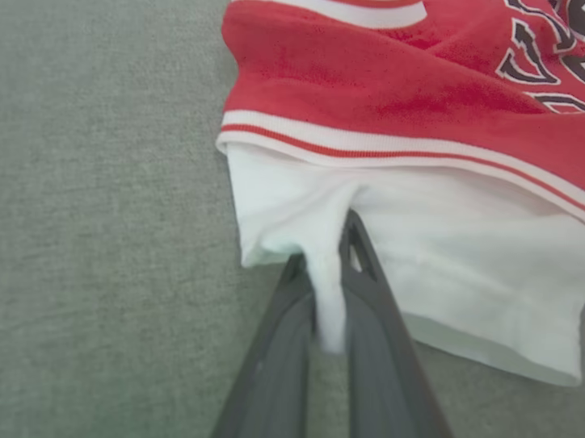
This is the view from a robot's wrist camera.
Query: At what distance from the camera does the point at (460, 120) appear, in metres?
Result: 0.160 m
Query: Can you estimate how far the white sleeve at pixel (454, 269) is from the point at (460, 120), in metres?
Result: 0.072 m
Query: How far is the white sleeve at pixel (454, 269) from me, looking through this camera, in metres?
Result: 0.122 m
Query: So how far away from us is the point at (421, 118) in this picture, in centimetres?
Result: 15.8 cm
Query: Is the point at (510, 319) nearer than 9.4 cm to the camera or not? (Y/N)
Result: N
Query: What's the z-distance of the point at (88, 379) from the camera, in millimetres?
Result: 106 mm
